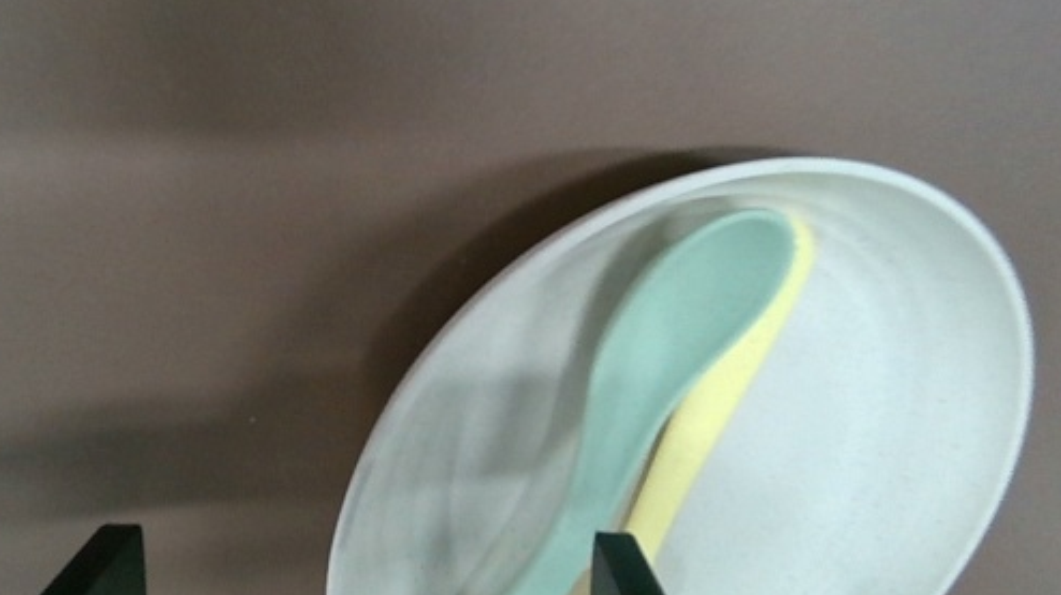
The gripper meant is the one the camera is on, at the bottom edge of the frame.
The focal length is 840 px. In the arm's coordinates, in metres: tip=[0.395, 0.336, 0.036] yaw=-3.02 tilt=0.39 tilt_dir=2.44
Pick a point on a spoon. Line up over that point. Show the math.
Spoon: at (707, 286)
Where the gripper would land: (350, 524)
Error right in the image ≈ 0.087 m
Error up in the image ≈ 0.043 m
Image right, in the arm's axes = (cos(yaw), sin(yaw)) = (cos(-3.02), sin(-3.02)) = (-0.993, -0.121)
Image up, in the arm's axes = (-sin(yaw), cos(yaw)) = (0.121, -0.993)
Move = error right × image right + error up × image up = 0.087 × (-0.993, -0.121) + 0.043 × (0.121, -0.993) = (-0.081, -0.053) m
Target = tip + move = (0.395, 0.336) + (-0.081, -0.053) = (0.314, 0.283) m
Distance to move = √((-0.081)² + (-0.053)²) = 0.097 m
Lined up to begin with (within 0.02 m)? 0.097 ≥ 0.02, so no
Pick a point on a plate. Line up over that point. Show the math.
Plate: at (836, 512)
Where the gripper would land: (350, 524)
Error right in the image ≈ 0.156 m
Error up in the image ≈ -0.049 m
Image right, in the arm's axes = (cos(yaw), sin(yaw)) = (cos(-3.02), sin(-3.02)) = (-0.993, -0.121)
Image up, in the arm's axes = (-sin(yaw), cos(yaw)) = (0.121, -0.993)
Move = error right × image right + error up × image up = 0.156 × (-0.993, -0.121) + (-0.049) × (0.121, -0.993) = (-0.161, 0.030) m
Target = tip + move = (0.395, 0.336) + (-0.161, 0.030) = (0.234, 0.366) m
Distance to move = √((-0.161)² + 0.030²) = 0.164 m
Lined up to begin with (within 0.02 m)? 0.164 ≥ 0.02, so no
